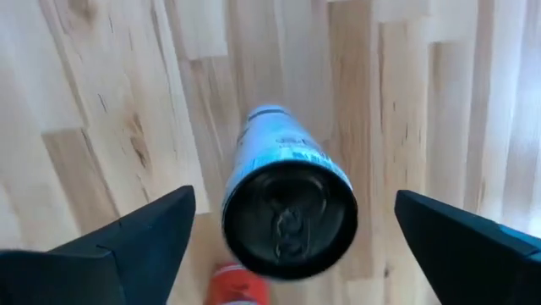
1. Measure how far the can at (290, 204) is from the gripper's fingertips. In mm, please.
5
